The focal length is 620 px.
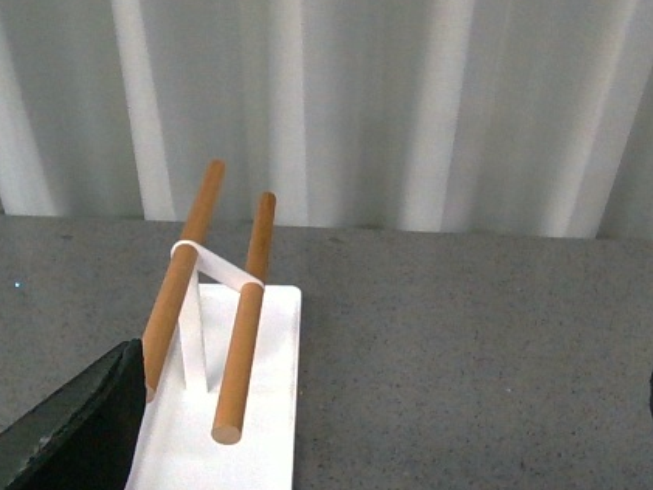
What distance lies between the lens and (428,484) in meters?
0.413

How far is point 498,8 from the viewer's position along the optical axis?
564 mm

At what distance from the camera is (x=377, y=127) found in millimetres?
650

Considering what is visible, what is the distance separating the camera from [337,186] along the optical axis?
0.671m

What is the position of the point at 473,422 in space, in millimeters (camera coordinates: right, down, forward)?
(110, 132, 459)

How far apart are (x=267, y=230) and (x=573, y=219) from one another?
0.380 m

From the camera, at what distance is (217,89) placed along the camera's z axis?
2.091 ft

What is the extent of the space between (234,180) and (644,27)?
43.9 cm

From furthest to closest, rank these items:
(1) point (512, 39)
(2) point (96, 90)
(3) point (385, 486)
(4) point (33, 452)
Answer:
(2) point (96, 90), (1) point (512, 39), (3) point (385, 486), (4) point (33, 452)

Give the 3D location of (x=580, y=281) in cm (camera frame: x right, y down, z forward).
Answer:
(25.8, 3.7, 62.3)

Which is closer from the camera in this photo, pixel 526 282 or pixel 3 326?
pixel 3 326

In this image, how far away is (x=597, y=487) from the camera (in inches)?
16.33

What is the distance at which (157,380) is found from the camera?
11.70 inches

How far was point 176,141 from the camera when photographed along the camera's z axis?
0.637 m

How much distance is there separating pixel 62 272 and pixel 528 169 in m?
0.494

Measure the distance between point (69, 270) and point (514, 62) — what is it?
1.580 feet

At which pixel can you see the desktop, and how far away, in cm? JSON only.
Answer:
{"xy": [492, 399], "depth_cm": 48.0}

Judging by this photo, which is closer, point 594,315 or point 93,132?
point 594,315
